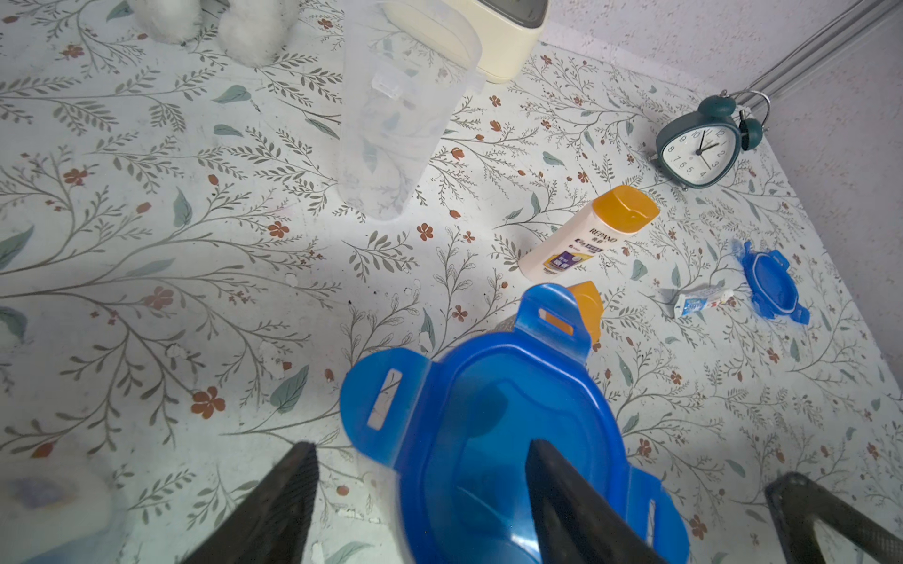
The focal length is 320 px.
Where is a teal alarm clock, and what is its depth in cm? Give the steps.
Location: (701, 144)
Endpoints: (696, 111), (737, 157)
Apparent span = √((737 − 696)² + (157 − 111)²) = 62 px
Actual span ≈ 7.7 cm
Distance = focal length × actual span ÷ apparent span = 320 × 7.7 ÷ 62 = 39.7 cm
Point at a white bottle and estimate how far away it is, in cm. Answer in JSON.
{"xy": [622, 210], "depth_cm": 21.7}
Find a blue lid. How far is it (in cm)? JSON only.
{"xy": [471, 416], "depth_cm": 10.1}
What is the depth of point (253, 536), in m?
0.057
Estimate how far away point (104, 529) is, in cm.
17.0
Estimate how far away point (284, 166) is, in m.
0.275
